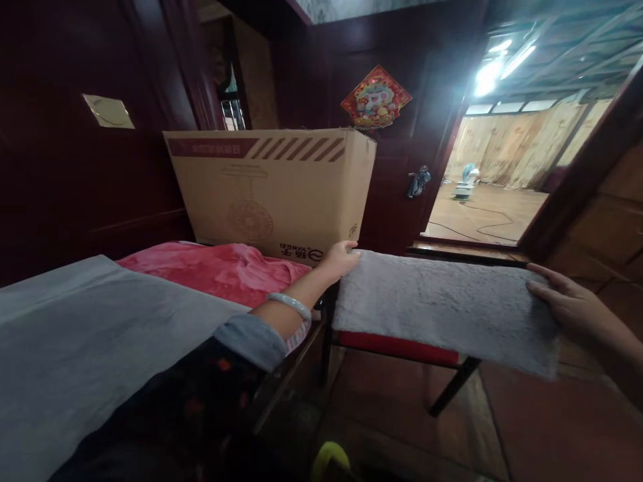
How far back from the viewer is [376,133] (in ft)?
4.89

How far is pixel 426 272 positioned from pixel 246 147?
0.58m

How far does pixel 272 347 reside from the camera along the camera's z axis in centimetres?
22.8

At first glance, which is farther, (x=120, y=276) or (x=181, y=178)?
(x=181, y=178)

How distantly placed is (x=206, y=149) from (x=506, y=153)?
22.564 ft

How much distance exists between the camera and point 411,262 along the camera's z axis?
0.38 m

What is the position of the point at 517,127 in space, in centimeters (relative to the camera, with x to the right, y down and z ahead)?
(387.1, -291.4, 426.8)

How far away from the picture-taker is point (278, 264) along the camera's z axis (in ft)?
2.20

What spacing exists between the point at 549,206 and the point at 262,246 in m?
2.19

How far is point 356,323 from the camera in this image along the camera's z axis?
373mm

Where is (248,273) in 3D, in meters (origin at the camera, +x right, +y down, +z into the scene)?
(-0.211, 0.123, 0.625)

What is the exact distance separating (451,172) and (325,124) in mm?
5530

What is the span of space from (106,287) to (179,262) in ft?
0.57

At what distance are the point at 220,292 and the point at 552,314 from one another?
63.6 cm

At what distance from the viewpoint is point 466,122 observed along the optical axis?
4739mm

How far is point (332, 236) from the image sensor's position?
627 mm

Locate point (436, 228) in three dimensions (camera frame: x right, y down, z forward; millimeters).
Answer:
(1355, -192, 2541)

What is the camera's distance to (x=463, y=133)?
4.89 meters

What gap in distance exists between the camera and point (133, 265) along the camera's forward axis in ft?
2.26
